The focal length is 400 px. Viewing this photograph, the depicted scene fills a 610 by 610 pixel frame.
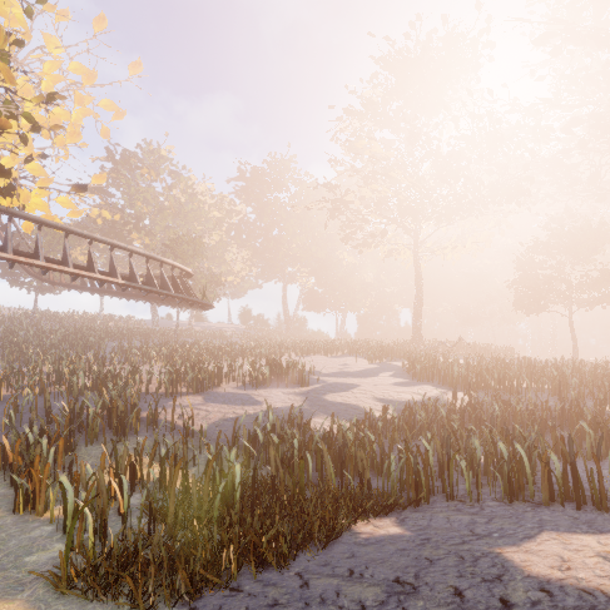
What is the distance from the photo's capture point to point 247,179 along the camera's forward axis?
244ft

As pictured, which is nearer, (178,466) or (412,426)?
(178,466)

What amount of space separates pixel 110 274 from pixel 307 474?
492 inches

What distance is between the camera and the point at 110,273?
17.1m

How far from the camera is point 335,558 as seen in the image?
4872 mm

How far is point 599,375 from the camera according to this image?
1968cm

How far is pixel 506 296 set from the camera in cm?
5145

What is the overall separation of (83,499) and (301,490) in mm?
3209

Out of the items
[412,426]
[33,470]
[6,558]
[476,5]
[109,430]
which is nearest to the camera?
[6,558]

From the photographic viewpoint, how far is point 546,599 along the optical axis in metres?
3.64

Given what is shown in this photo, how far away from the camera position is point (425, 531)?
5589 mm

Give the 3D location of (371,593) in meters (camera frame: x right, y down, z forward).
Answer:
(0.69, 2.98, 3.97)

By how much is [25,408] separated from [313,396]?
1025 cm

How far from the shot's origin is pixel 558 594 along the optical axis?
3716 mm

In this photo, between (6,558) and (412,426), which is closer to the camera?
(6,558)

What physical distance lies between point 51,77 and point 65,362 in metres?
13.9

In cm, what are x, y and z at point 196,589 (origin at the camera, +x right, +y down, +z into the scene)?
(-111, 294, 409)

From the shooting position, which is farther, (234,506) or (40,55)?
(40,55)

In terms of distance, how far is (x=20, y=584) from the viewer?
465 centimetres

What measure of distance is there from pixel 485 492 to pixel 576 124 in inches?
1159

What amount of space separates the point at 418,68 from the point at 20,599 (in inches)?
1465

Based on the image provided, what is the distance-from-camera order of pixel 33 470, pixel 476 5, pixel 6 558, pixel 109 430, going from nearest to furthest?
pixel 6 558 → pixel 33 470 → pixel 109 430 → pixel 476 5

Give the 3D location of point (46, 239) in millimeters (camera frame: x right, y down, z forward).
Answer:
(-29379, -7311, 48361)
